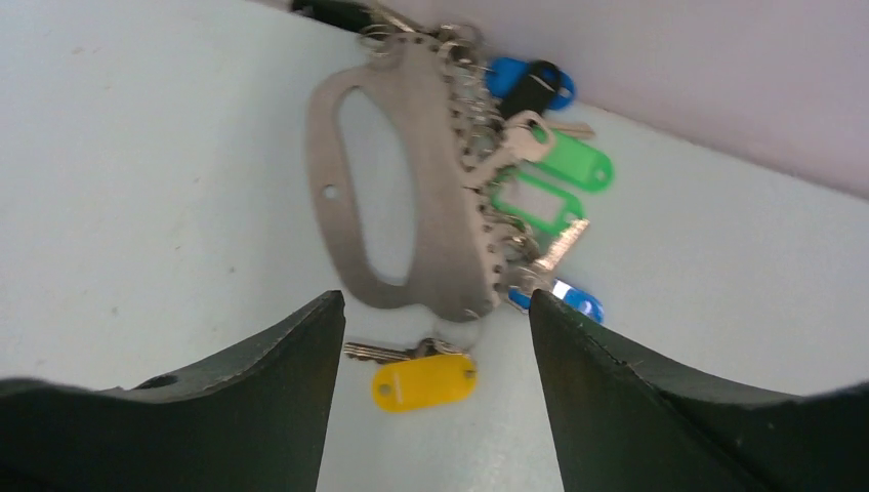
Operator: In a 180-degree rotated copy of this photo, is the gripper to the right of the green tag at (574, 163)?
Robot: Yes.
Operator: If this photo were flipped upside down, would the green tag at (574, 163) appear below the yellow key tag at (426, 381)?
Robot: Yes.
Operator: If a cursor that belongs on the green tag at (574, 163) sat on the yellow key tag at (426, 381) instead, which way would it be off, right or left?
Robot: Left.
